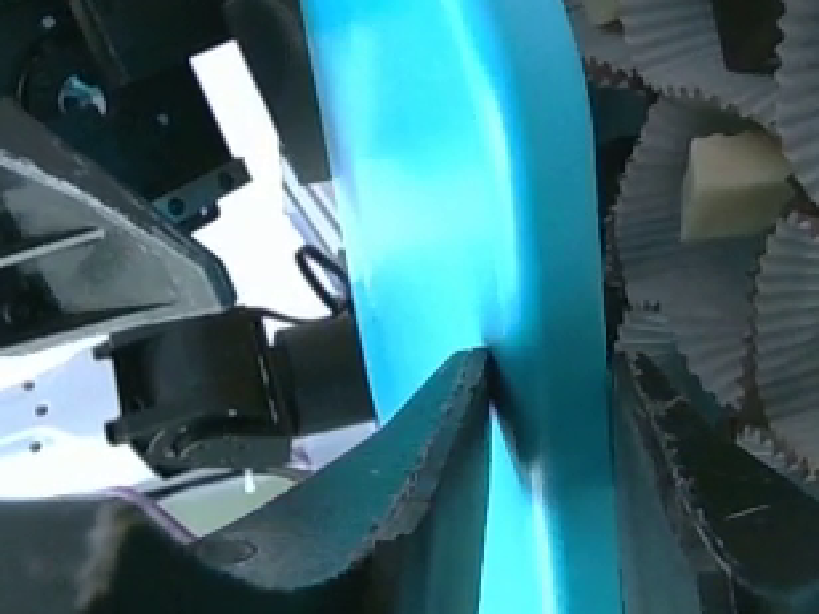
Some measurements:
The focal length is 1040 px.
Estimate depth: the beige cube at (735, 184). about 24 centimeters
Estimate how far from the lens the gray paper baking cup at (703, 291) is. about 27 centimeters
